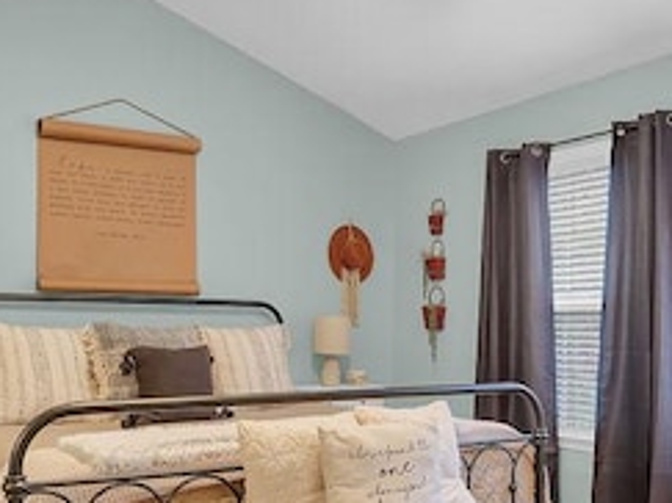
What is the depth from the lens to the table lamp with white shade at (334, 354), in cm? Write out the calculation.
Edge pixels: (332, 315), (329, 386)
Actual size across the line of sight ≈ 40.9 cm
Apparent size = √((332 − 329)² + (386 − 315)²) = 71 px
Focal length ≈ 810 px
Depth = focal length × actual size / apparent size = 810 × 40.9 / 71 = 466.6 cm
